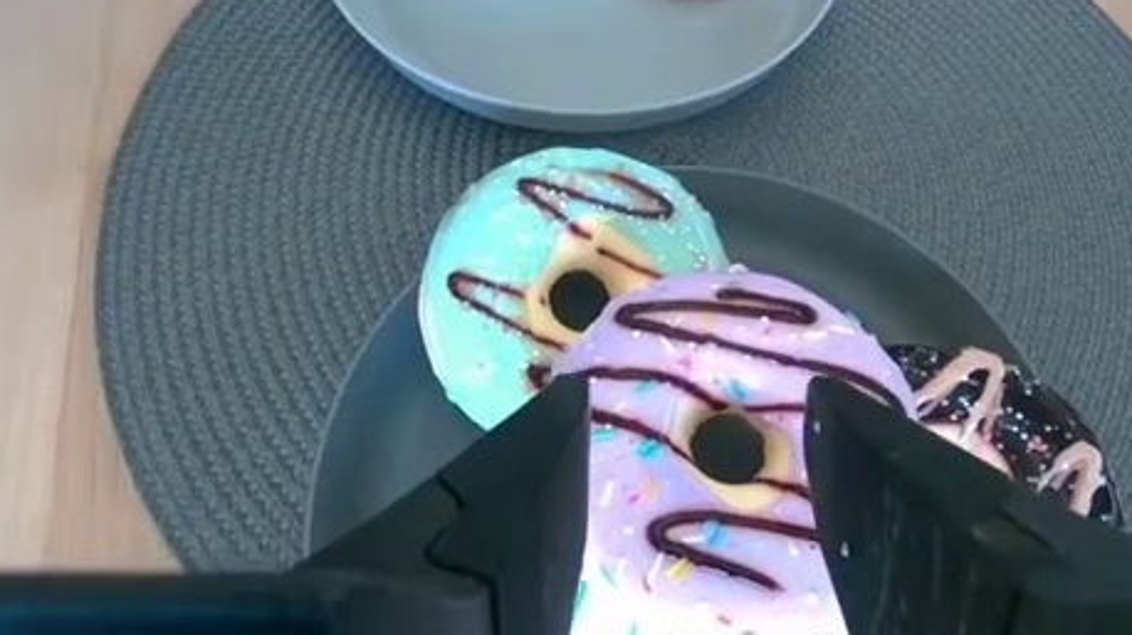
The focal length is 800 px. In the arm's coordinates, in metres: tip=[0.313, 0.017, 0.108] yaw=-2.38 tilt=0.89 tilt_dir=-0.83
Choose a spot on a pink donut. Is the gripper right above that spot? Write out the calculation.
Pink donut: at (703, 455)
Where the gripper would land: (679, 524)
Offset right in the picture ≈ 0.006 m
Offset up in the picture ≈ 0.015 m
Picture right, in the arm's axes = (cos(yaw), sin(yaw)) = (cos(-2.38), sin(-2.38)) = (-0.724, -0.690)
Picture up, in the arm's axes = (-sin(yaw), cos(yaw)) = (0.690, -0.724)
Move = offset right * picture right + offset up * picture up = 0.006 * (-0.724, -0.690) + 0.015 * (0.690, -0.724) = (0.006, -0.015) m
New position = tip + move = (0.313, 0.017) + (0.006, -0.015) = (0.319, 0.002) m
Distance to move = sqrt(0.006^2 + (-0.015)^2) = 0.016 m
Lined up (within 0.02 m)? 0.016 < 0.02, so yes
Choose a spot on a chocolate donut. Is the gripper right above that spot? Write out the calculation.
Chocolate donut: at (1014, 431)
Where the gripper would land: (679, 524)
Offset right in the picture ≈ 0.083 m
Offset up in the picture ≈ 0.029 m
Picture right, in the arm's axes = (cos(yaw), sin(yaw)) = (cos(-2.38), sin(-2.38)) = (-0.724, -0.690)
Picture up, in the arm's axes = (-sin(yaw), cos(yaw)) = (0.690, -0.724)
Move = offset right * picture right + offset up * picture up = 0.083 * (-0.724, -0.690) + 0.029 * (0.690, -0.724) = (-0.040, -0.078) m
New position = tip + move = (0.313, 0.017) + (-0.040, -0.078) = (0.273, -0.061) m
Distance to move = sqrt((-0.040)^2 + (-0.078)^2) = 0.088 m
Lined up (within 0.02 m)? 0.088 >= 0.02, so no
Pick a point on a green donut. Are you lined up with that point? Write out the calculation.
Green donut: at (557, 273)
Where the gripper would land: (679, 524)
Offset right in the picture ≈ -0.027 m
Offset up in the picture ≈ 0.069 m
Picture right, in the arm's axes = (cos(yaw), sin(yaw)) = (cos(-2.38), sin(-2.38)) = (-0.724, -0.690)
Picture up, in the arm's axes = (-sin(yaw), cos(yaw)) = (0.690, -0.724)
Move = offset right * picture right + offset up * picture up = -0.027 * (-0.724, -0.690) + 0.069 * (0.690, -0.724) = (0.067, -0.031) m
New position = tip + move = (0.313, 0.017) + (0.067, -0.031) = (0.380, -0.014) m
Distance to move = sqrt(0.067^2 + (-0.031)^2) = 0.074 m
Lined up (within 0.02 m)? 0.074 >= 0.02, so no
